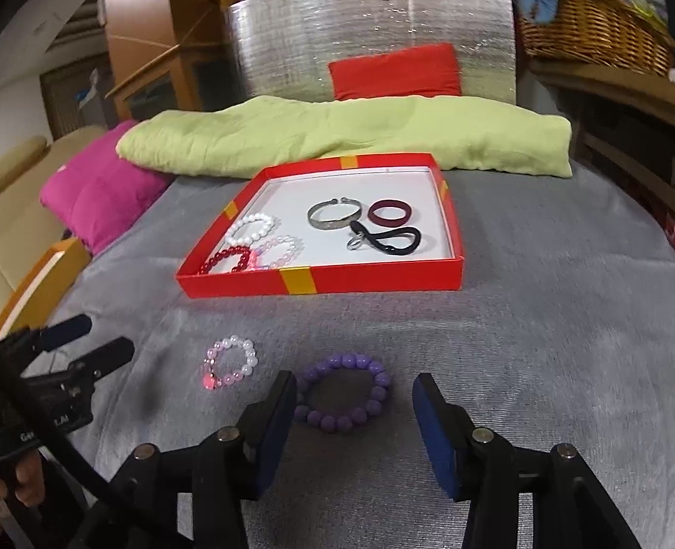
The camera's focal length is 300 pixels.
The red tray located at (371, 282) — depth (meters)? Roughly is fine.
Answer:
Roughly 0.23 meters from the viewpoint.
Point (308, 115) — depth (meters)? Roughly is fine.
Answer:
Roughly 0.48 meters from the viewpoint.
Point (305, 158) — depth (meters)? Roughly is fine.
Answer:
Roughly 0.46 meters from the viewpoint.
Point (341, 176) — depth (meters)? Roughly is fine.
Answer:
Roughly 0.43 meters from the viewpoint.
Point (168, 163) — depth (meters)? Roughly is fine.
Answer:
Roughly 0.49 meters from the viewpoint.
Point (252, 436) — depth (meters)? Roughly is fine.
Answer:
Roughly 0.07 meters from the viewpoint.
